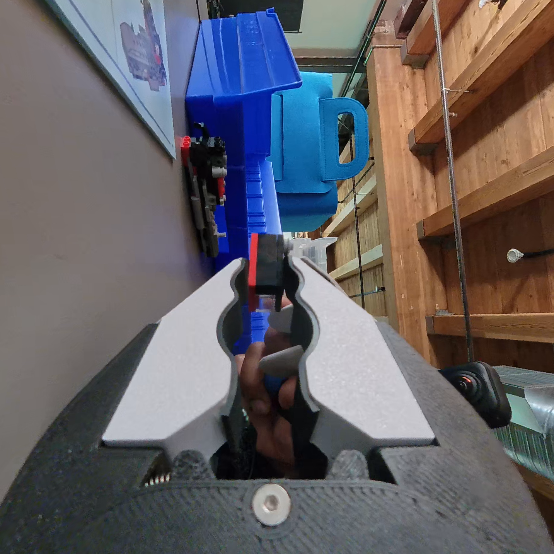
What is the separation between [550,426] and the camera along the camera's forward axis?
1.707 meters

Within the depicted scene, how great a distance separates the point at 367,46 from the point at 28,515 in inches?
233.06

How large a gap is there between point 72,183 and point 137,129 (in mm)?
73

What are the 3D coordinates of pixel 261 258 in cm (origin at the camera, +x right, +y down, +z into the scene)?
(-0.8, -0.8, 14.7)

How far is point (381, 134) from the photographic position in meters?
4.347

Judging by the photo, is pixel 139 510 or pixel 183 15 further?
pixel 183 15

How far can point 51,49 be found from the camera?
7.9cm

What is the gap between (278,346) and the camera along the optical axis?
0.762ft

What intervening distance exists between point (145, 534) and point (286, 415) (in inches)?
6.88

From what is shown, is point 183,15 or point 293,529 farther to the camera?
point 183,15

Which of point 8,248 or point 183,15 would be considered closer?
point 8,248

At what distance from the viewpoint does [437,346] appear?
3953 mm

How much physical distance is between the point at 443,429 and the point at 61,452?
0.078 meters

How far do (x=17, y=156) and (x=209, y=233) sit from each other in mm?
250

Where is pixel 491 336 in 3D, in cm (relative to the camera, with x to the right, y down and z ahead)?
(199.7, 56.4, 293.6)

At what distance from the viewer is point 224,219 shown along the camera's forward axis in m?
0.373

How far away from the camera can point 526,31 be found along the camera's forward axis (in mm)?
2650

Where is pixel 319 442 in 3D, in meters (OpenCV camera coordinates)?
(0.010, 0.039, 0.071)

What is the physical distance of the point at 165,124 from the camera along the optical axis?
0.191 meters

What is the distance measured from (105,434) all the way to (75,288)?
0.129 feet

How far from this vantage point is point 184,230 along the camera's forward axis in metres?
0.243
